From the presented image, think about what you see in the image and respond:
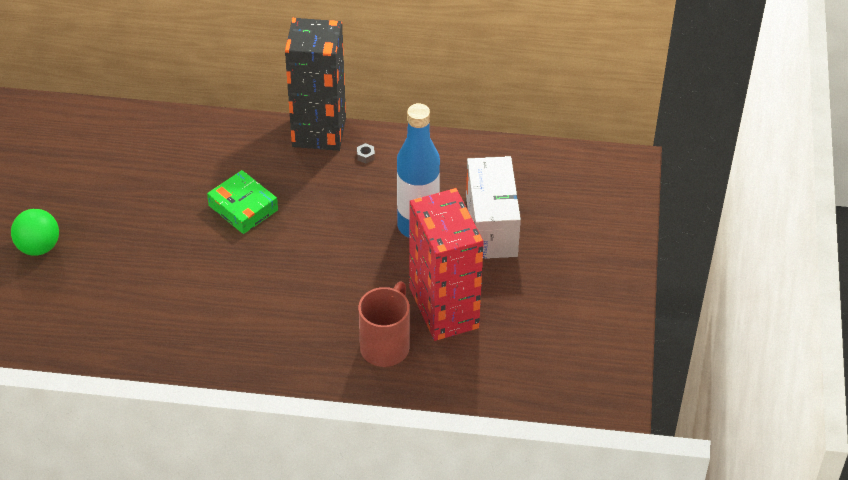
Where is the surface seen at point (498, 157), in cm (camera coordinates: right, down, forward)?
(10.8, -11.9, 244.4)

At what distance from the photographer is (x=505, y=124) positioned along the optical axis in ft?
9.84

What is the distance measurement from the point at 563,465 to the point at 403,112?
4.836 feet

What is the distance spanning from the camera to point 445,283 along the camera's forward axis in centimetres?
224.0

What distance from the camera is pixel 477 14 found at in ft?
9.23

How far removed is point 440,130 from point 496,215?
270 millimetres

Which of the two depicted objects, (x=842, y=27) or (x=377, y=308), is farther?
(x=842, y=27)

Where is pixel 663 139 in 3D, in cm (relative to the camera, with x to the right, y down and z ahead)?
(52.2, -21.9, 368.5)

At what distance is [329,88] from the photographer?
2464 mm

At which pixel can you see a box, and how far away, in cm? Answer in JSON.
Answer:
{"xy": [242, 201], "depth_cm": 245.6}

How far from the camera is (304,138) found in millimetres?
2549

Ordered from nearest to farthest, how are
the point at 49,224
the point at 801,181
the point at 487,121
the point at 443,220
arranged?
the point at 801,181, the point at 443,220, the point at 49,224, the point at 487,121

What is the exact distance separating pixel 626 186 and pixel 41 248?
0.86m

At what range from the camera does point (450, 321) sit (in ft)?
7.57

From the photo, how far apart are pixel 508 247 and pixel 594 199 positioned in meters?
0.17

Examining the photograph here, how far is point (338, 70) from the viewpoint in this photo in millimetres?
2462

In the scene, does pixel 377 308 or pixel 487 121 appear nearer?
pixel 377 308

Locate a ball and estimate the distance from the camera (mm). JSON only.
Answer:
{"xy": [34, 232], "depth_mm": 2375}

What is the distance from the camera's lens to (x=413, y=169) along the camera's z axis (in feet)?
7.68
